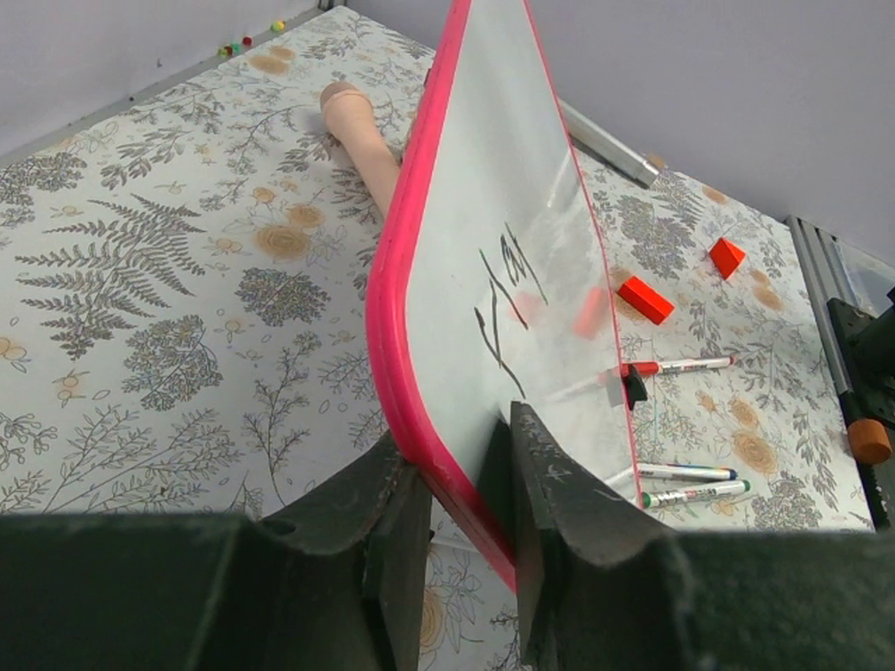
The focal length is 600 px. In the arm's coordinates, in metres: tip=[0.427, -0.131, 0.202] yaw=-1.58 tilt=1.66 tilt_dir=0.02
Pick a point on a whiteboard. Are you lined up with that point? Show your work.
Whiteboard: pixel (488, 290)
Where the gripper would land if it went straight down: (468, 417)
Gap right in the image ≈ 0.001 m
Gap up in the image ≈ 0.033 m
Image right, in the arm's axes = (cos(yaw), sin(yaw)) = (cos(-1.58), sin(-1.58)) = (-0.009, -1.000)
Image up, in the arm's axes = (-sin(yaw), cos(yaw)) = (1.000, -0.009)
Move = gap right × image right + gap up × image up = 0.001 × (-0.009, -1.000) + 0.033 × (1.000, -0.009) = (0.033, -0.001) m
Target = tip + move = (0.427, -0.131) + (0.033, -0.001) = (0.460, -0.132) m
Distance to move = √(0.033² + (-0.001)²) = 0.033 m
Lined up (within 0.02 m)? 0.033 ≥ 0.02, so no
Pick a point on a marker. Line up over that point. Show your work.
Marker: pixel (702, 492)
Where the gripper would land if it went straight down: (468, 417)
Gap right in the image ≈ 0.239 m
Gap up in the image ≈ 0.135 m (as if seen from straight overhead; perspective puts the point's pixel below the landing spot)
Image right, in the arm's axes = (cos(yaw), sin(yaw)) = (cos(-1.58), sin(-1.58)) = (-0.009, -1.000)
Image up, in the arm's axes = (-sin(yaw), cos(yaw)) = (1.000, -0.009)
Move = gap right × image right + gap up × image up = 0.239 × (-0.009, -1.000) + 0.135 × (1.000, -0.009) = (0.133, -0.240) m
Target = tip + move = (0.427, -0.131) + (0.133, -0.240) = (0.560, -0.371) m
Distance to move = √(0.133² + (-0.240)²) = 0.274 m
Lined up already (within 0.02 m)? 0.274 ≥ 0.02, so no
